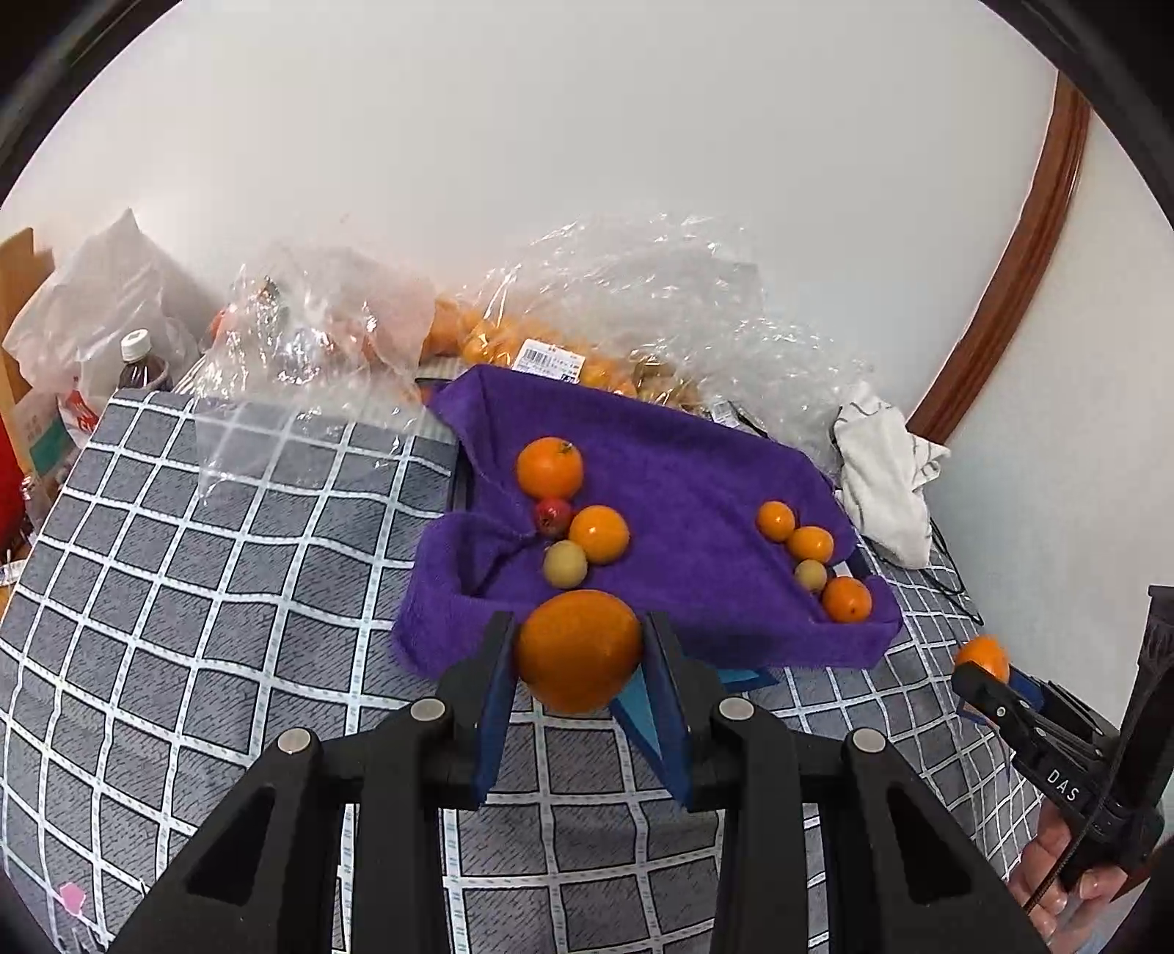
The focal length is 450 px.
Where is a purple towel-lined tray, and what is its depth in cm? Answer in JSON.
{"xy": [683, 470], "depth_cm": 37.2}
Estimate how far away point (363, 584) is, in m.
0.211
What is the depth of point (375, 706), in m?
0.169
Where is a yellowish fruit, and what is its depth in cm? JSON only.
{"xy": [566, 563], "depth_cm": 23.8}
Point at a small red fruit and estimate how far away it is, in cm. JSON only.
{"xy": [552, 516], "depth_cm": 26.1}
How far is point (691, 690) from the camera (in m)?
0.084
